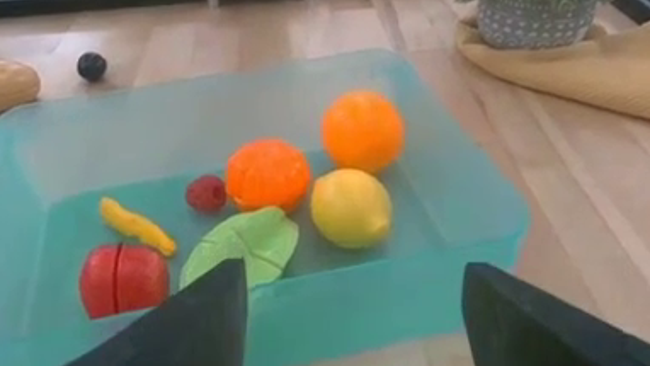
Any idea how wide the lemon is?
Answer: 4.4 cm
Which one is more in the foreground, the lemon or the small red berry at <205, 194>?
Answer: the lemon
